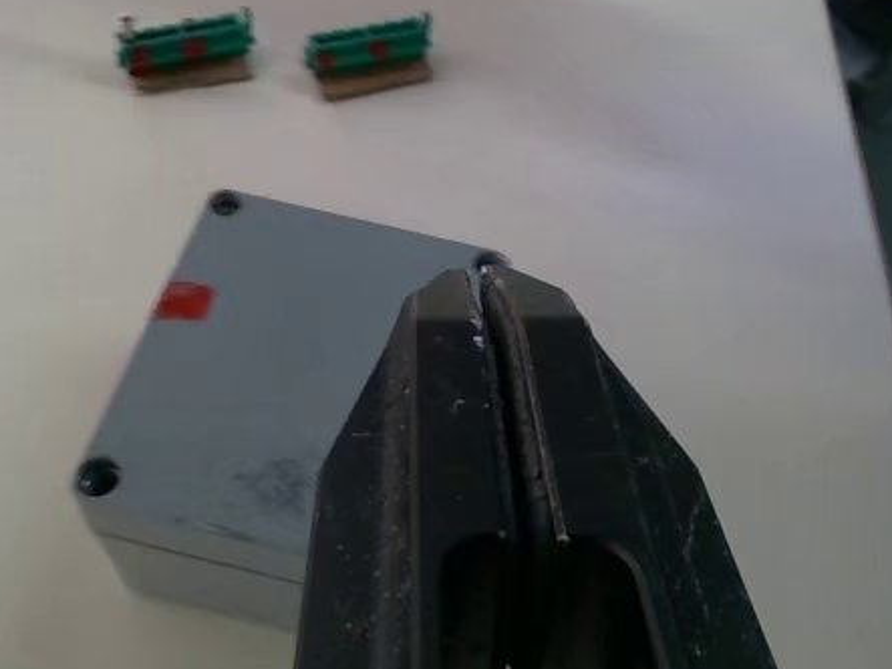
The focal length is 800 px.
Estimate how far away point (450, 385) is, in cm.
6.8
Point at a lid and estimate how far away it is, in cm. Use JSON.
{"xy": [284, 391], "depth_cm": 15.2}
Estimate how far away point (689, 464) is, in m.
0.067
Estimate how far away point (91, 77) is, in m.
0.277
